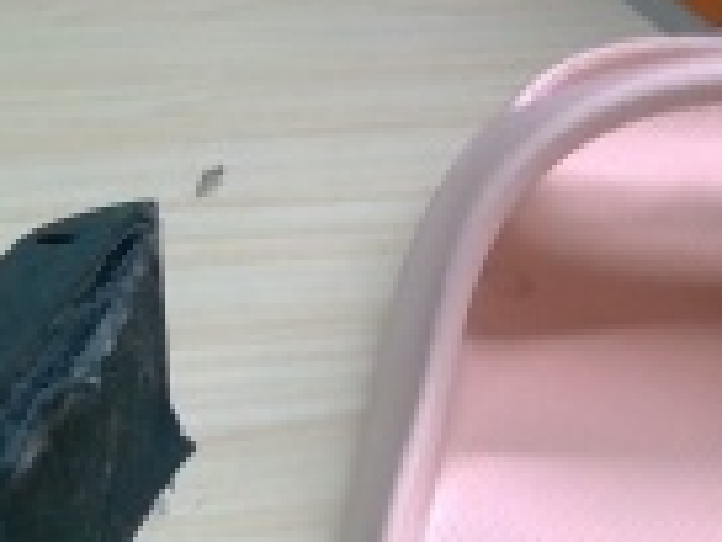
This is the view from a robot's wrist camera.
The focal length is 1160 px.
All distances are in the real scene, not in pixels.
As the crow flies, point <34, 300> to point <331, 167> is 0.218 metres.
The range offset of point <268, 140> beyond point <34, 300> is 0.226 metres.
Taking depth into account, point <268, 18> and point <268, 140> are 0.087 metres apart.
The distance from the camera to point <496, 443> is 0.217 metres.
